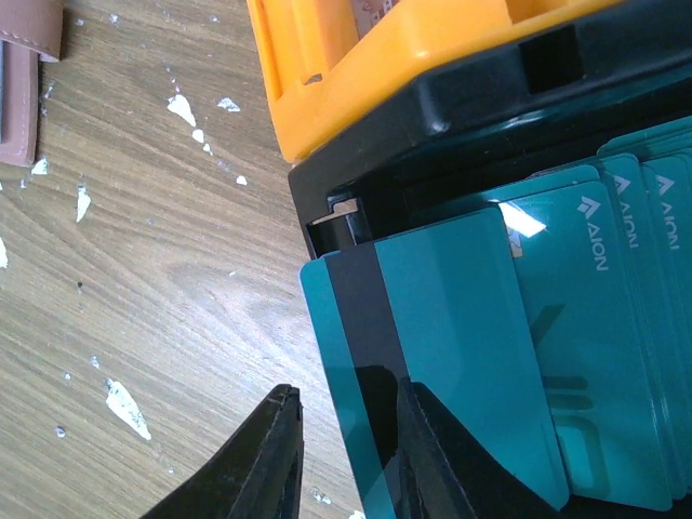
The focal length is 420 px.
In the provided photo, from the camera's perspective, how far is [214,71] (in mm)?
148

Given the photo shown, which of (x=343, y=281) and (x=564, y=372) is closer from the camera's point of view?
(x=343, y=281)

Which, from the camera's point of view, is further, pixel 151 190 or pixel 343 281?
pixel 151 190

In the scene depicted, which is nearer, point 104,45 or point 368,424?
point 368,424

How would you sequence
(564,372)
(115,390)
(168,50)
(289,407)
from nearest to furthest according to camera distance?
(289,407) < (564,372) < (168,50) < (115,390)

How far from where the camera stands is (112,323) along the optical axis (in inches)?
6.84

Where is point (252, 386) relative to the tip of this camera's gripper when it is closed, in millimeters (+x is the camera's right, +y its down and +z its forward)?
(-37, 15, 66)

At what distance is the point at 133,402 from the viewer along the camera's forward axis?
17.7 cm

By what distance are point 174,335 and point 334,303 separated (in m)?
0.107

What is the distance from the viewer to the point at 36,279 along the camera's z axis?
0.181 metres

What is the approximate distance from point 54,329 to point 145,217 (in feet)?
0.229

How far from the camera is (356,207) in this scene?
0.092 metres

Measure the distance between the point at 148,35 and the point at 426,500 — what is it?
17.1cm

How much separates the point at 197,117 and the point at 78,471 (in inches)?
6.57

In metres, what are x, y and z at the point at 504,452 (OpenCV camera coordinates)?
(0.037, 0.045, 0.100)

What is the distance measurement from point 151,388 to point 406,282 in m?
0.134

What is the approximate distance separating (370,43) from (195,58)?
0.112 m

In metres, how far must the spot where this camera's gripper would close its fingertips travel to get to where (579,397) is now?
0.060

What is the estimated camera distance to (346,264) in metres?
0.086

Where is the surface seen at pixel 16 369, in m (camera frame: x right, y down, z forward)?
(-0.151, 0.049, 0.190)

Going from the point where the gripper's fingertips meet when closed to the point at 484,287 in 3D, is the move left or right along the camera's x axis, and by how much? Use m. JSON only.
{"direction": "right", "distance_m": 0.032}

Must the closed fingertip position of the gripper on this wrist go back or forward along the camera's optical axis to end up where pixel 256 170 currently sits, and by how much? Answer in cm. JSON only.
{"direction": "forward", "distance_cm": 5.4}

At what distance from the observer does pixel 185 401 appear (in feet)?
0.559

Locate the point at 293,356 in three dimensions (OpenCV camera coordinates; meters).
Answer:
(-0.020, 0.035, 0.156)

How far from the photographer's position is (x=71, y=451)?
18.9cm

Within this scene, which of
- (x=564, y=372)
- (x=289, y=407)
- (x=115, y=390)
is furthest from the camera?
(x=115, y=390)

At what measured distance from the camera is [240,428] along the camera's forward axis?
0.234 ft
